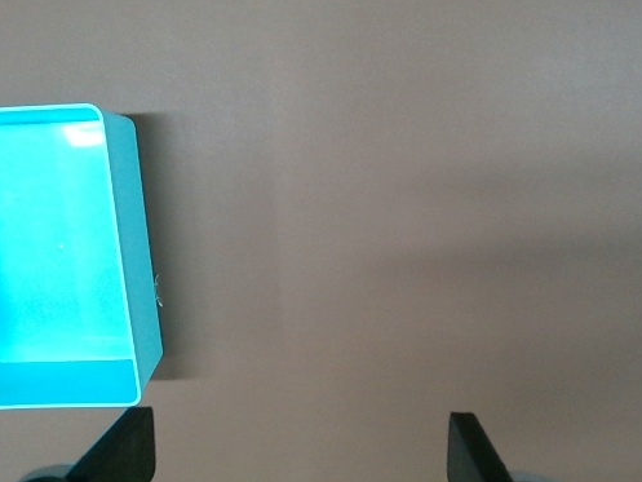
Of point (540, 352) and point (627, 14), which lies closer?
point (627, 14)

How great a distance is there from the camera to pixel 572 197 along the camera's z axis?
588 millimetres

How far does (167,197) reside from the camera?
608 mm

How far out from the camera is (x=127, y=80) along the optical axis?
1.907 ft

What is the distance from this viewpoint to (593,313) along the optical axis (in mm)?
617

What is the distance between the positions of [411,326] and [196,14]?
0.444 m

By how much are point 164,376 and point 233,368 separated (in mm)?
92

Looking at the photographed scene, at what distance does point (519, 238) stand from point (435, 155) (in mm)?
145

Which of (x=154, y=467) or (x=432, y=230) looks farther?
(x=432, y=230)

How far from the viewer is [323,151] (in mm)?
589

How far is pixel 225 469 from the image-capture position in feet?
2.240

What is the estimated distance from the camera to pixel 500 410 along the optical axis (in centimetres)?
64.9

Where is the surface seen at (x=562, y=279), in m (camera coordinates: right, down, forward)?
(0.299, 0.048, 0.610)

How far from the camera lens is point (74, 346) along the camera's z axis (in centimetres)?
65.7

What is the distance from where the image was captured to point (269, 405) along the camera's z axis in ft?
2.164

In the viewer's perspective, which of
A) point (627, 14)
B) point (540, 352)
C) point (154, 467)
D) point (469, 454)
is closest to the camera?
point (469, 454)

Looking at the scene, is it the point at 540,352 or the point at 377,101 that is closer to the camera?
the point at 377,101

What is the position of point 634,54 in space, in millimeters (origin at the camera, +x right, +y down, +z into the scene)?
(353, -209, 554)

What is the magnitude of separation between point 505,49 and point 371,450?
1.733ft

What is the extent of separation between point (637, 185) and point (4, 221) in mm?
770

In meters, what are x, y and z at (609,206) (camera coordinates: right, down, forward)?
(0.345, -0.042, 0.589)

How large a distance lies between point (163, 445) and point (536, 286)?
1.755 feet

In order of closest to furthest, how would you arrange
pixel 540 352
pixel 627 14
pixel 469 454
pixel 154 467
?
pixel 469 454 < pixel 154 467 < pixel 627 14 < pixel 540 352
